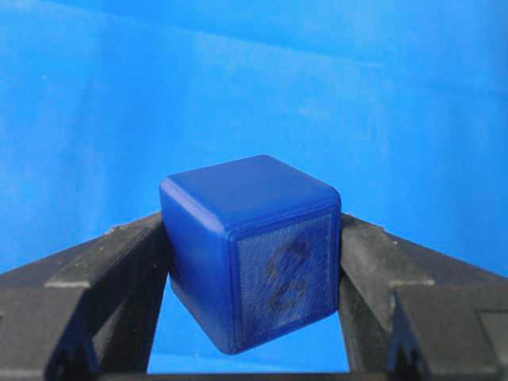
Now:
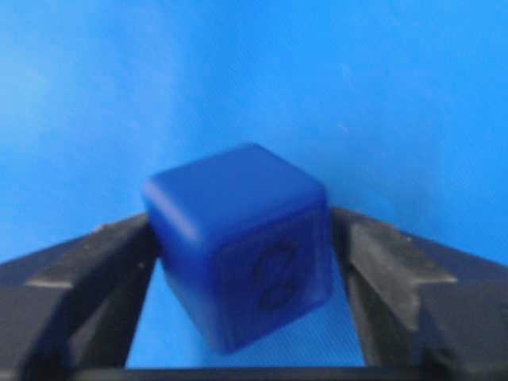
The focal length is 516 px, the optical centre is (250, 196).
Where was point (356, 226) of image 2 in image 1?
on the gripper
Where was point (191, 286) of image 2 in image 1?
moved
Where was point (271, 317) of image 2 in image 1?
moved
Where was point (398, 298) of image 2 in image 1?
on the gripper
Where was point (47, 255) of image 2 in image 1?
on the gripper
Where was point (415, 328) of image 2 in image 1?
on the gripper
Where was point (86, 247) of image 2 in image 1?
on the gripper
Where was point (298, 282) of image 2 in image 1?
moved
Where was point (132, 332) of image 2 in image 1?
on the gripper
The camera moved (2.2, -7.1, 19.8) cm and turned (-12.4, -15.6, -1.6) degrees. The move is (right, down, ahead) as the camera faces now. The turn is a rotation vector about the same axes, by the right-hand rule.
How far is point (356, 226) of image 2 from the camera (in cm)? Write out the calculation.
Same point in image 1: it moves with the camera, so can't triangulate
Depth ≈ 12.9 cm
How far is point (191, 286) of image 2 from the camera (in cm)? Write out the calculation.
Same point in image 1: it moved, so can't triangulate
Depth ≈ 12.3 cm
